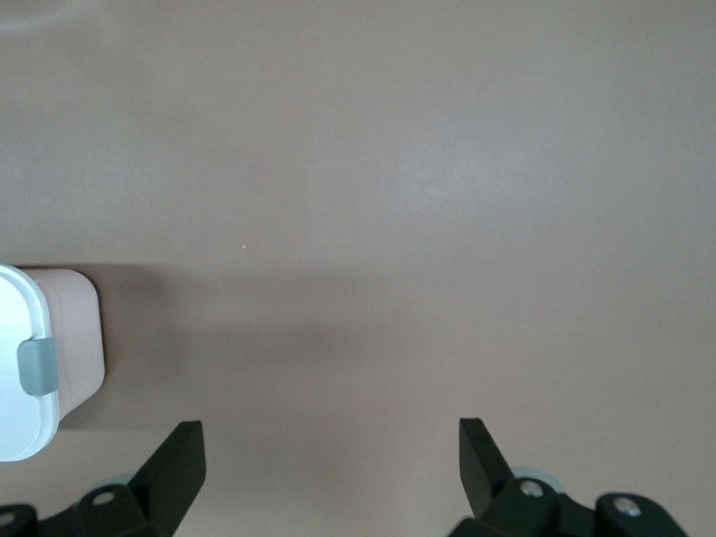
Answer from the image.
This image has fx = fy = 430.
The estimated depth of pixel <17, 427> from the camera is 504 millimetres.
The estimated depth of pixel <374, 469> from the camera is 646 millimetres.
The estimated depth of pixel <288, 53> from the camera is 576 millimetres.
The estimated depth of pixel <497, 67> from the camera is 561 millimetres.
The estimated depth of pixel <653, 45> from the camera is 545 millimetres.
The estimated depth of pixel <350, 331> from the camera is 621 millimetres.
